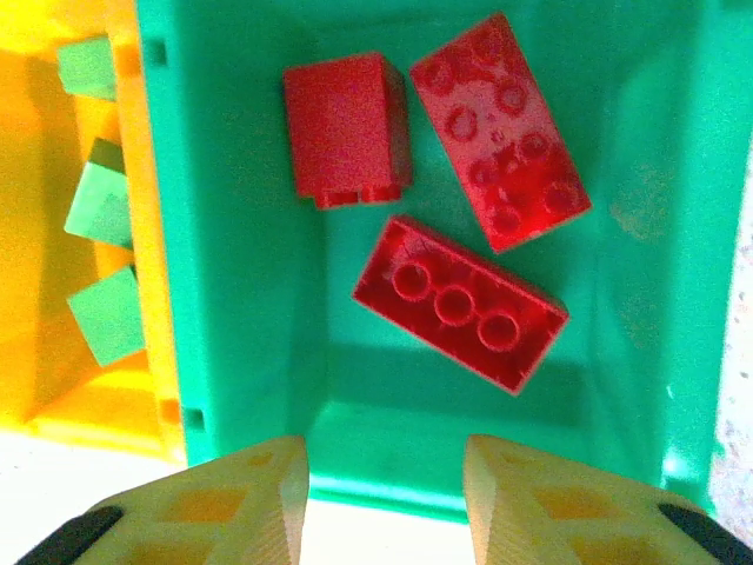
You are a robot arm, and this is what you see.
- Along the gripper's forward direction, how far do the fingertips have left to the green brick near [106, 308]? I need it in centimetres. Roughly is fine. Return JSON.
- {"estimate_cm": 9}
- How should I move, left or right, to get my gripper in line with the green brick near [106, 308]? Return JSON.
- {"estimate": "left"}
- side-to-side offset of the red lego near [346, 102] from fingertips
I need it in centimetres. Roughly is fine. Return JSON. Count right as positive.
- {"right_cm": -1}
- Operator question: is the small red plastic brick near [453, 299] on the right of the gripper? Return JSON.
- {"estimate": true}
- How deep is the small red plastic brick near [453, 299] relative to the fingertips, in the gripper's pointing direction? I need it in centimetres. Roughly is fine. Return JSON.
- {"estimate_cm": 7}
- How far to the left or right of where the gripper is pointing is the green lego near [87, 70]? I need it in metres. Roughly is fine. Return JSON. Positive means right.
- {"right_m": -0.10}
